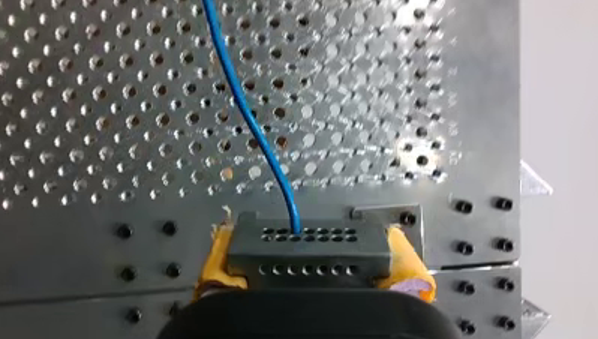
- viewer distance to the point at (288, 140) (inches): 12
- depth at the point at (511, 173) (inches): 13
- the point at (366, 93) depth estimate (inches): 12
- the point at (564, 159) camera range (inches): 14
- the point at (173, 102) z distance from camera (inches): 12
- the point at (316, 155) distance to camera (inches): 13
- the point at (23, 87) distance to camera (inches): 12
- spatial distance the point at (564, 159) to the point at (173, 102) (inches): 12
